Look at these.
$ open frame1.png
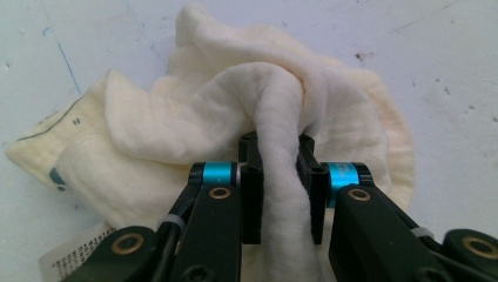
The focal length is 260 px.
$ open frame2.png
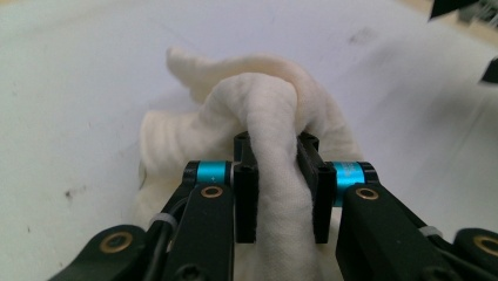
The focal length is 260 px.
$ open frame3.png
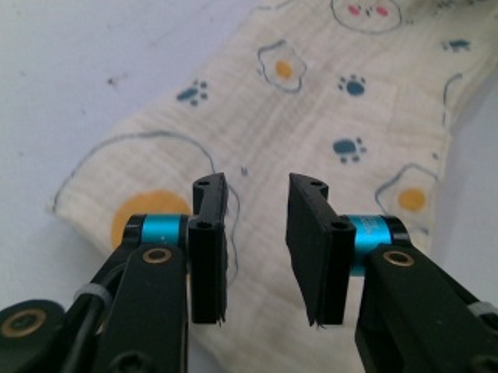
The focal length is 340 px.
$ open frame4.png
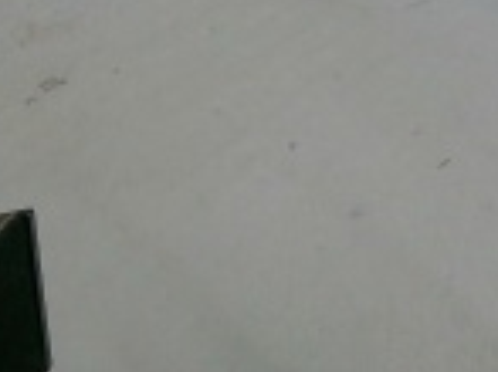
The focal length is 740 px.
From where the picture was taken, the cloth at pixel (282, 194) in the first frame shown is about 81 millimetres away.
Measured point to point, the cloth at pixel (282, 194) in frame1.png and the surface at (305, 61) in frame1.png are 56 millimetres apart.
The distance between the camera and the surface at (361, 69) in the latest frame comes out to 243 millimetres.
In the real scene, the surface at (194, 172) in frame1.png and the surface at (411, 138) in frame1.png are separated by 106 millimetres, point to point.
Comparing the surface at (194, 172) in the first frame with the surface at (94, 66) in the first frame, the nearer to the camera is the surface at (194, 172) in the first frame.
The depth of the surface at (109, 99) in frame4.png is 235 millimetres.
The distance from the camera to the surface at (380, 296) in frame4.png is 180 millimetres.
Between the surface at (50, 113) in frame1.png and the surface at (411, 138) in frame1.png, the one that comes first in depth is the surface at (411, 138) in frame1.png.
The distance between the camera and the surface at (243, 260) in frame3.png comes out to 140 millimetres.
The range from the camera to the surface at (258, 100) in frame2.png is 95 millimetres.
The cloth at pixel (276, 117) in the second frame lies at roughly 93 millimetres from the camera.
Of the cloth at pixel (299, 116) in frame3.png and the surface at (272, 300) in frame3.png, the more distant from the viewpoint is the cloth at pixel (299, 116) in frame3.png.
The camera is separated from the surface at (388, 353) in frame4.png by 168 millimetres.
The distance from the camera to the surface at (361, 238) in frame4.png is 193 millimetres.
